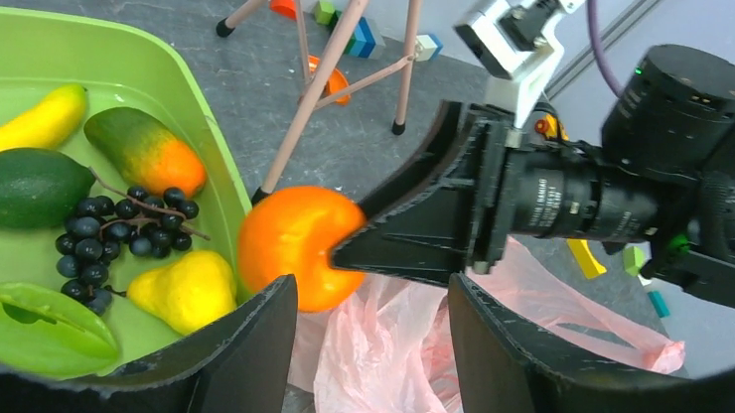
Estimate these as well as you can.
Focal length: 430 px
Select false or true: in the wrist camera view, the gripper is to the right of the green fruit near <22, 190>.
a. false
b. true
b
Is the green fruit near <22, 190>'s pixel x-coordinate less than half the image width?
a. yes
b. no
a
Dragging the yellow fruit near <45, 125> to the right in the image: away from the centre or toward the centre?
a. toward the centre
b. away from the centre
a
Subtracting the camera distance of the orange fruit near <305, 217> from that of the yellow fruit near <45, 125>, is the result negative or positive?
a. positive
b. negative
a
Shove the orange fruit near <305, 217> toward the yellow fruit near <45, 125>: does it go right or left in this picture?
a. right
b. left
b
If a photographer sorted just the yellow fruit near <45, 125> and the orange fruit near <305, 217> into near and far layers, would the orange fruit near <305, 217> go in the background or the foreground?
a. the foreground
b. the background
a
